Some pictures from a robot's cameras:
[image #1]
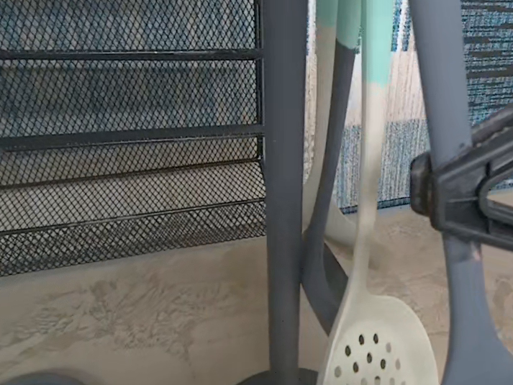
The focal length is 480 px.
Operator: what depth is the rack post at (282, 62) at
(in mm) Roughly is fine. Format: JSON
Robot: {"result_mm": 208}
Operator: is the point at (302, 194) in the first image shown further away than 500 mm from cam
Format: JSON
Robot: {"result": false}
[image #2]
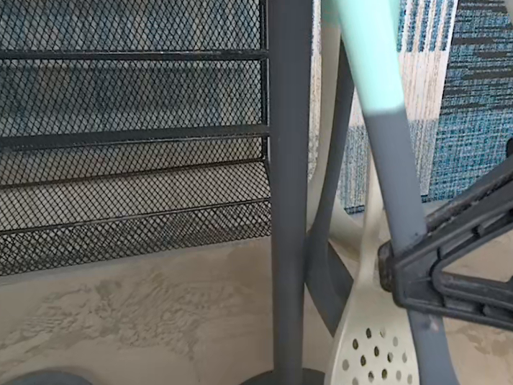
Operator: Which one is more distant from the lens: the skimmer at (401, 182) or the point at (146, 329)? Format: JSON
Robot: {"result": "point at (146, 329)"}
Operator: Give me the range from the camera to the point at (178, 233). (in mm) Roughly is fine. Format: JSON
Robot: {"result_mm": 578}
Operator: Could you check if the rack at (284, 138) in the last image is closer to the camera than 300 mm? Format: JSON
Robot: {"result": true}
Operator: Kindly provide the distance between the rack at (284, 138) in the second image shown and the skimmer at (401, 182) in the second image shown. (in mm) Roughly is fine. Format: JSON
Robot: {"result_mm": 90}
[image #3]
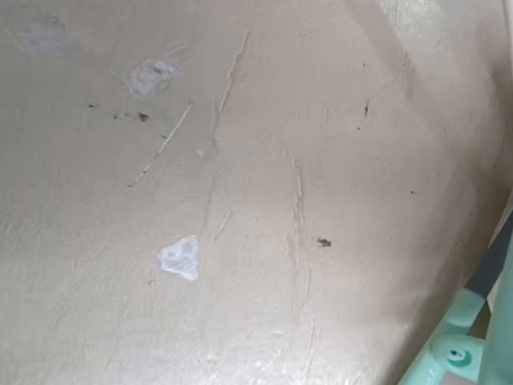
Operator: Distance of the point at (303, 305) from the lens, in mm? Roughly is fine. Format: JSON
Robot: {"result_mm": 230}
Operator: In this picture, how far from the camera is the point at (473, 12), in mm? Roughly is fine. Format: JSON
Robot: {"result_mm": 249}
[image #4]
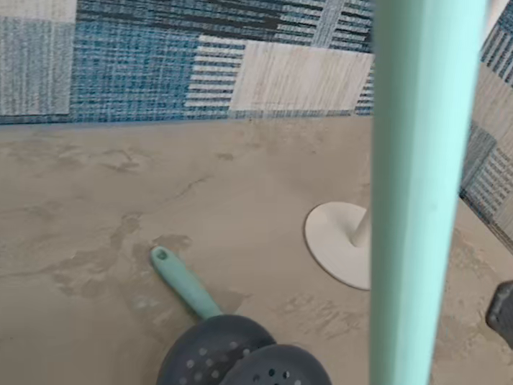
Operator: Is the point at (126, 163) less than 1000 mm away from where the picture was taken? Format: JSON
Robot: {"result": true}
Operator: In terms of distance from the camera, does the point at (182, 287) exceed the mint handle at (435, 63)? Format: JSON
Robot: {"result": true}
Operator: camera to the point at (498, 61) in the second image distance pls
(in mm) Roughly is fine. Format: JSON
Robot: {"result_mm": 555}
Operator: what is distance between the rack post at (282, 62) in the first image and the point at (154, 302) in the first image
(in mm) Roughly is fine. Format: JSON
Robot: {"result_mm": 363}
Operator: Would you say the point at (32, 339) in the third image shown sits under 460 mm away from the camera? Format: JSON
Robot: {"result": true}
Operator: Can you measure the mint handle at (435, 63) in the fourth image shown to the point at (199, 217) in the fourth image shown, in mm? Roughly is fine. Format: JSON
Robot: {"result_mm": 553}
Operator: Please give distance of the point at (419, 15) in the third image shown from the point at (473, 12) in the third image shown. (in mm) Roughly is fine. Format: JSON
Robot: {"result_mm": 37}
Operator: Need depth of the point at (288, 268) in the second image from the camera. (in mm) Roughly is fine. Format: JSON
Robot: {"result_mm": 270}
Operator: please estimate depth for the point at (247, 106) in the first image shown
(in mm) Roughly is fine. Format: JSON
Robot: {"result_mm": 526}
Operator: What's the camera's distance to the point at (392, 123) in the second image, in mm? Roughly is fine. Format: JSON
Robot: {"result_mm": 143}
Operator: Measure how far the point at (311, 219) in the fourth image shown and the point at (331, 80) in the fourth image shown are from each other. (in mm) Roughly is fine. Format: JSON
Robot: {"result_mm": 295}
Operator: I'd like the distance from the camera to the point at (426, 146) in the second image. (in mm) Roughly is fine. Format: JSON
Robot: {"result_mm": 605}
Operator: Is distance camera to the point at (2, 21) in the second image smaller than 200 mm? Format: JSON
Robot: {"result": false}
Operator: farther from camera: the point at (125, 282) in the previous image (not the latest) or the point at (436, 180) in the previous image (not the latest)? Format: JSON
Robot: {"result": "point at (436, 180) in the previous image (not the latest)"}
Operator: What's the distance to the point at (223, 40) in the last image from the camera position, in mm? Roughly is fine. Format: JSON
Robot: {"result_mm": 691}
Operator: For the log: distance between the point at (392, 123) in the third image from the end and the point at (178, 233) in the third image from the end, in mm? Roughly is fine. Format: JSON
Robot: {"result_mm": 455}
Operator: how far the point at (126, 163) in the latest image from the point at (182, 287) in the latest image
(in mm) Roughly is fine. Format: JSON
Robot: {"result_mm": 183}
